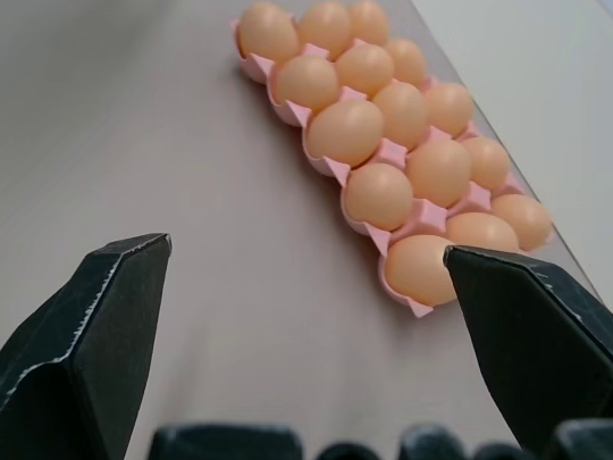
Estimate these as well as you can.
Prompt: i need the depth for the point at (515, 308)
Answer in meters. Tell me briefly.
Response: 0.079 m from the camera.

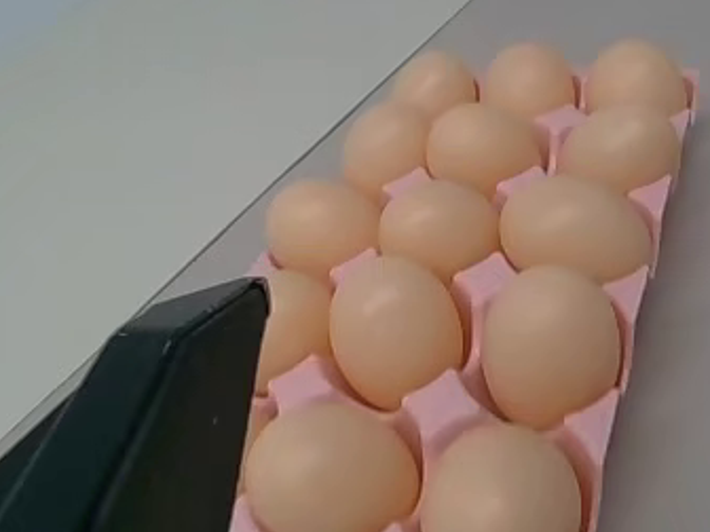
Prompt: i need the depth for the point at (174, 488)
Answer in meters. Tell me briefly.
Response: 0.074 m from the camera.

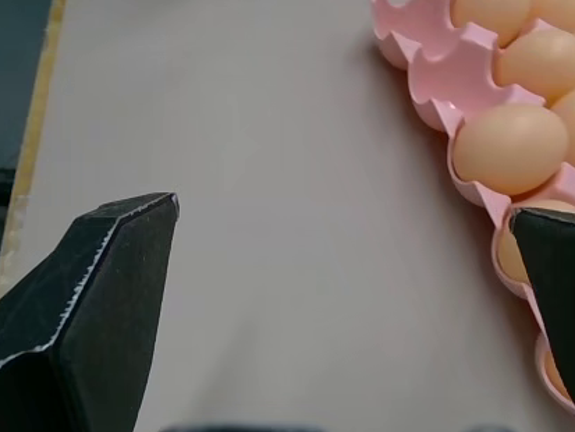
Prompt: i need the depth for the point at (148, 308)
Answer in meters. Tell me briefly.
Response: 0.088 m from the camera.

